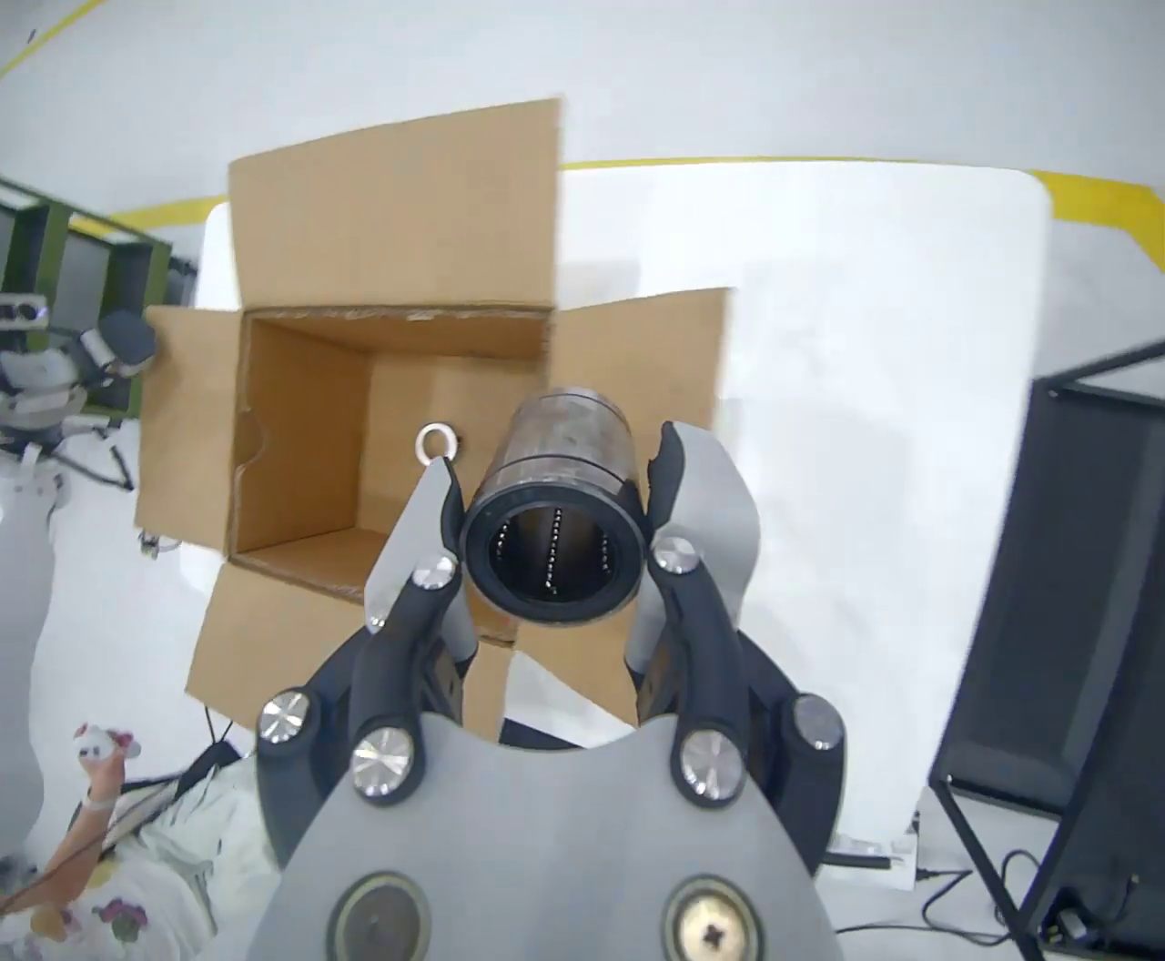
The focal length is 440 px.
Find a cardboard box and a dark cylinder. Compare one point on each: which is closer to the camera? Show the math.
Cardboard box: pixel (394, 255), depth: about 30.4 cm
Dark cylinder: pixel (552, 535), depth: about 11.9 cm
Comparison: 11.9 < 30.4
Closer to the camera: dark cylinder
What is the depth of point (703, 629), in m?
0.07
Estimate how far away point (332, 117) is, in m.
1.35
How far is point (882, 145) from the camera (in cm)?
85.0
